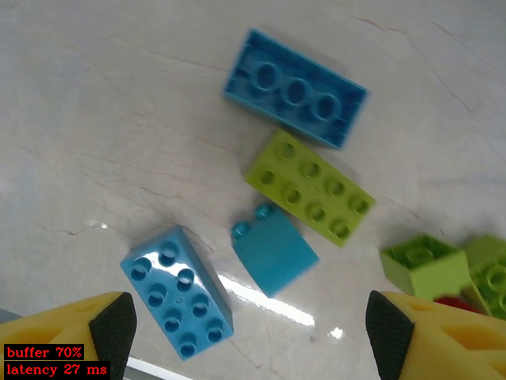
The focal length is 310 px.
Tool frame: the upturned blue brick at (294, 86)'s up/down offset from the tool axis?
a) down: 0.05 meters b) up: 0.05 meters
b)
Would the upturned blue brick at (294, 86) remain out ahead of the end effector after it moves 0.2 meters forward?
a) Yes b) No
b)
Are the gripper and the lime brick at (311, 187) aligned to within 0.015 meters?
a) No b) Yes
a)
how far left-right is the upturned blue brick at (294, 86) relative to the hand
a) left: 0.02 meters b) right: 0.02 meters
b)
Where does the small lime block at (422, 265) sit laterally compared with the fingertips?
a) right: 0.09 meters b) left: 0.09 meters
a)
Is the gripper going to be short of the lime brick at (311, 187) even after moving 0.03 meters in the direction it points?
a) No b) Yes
b)
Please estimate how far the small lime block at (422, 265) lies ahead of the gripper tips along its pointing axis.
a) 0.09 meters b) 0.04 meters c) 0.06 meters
c)
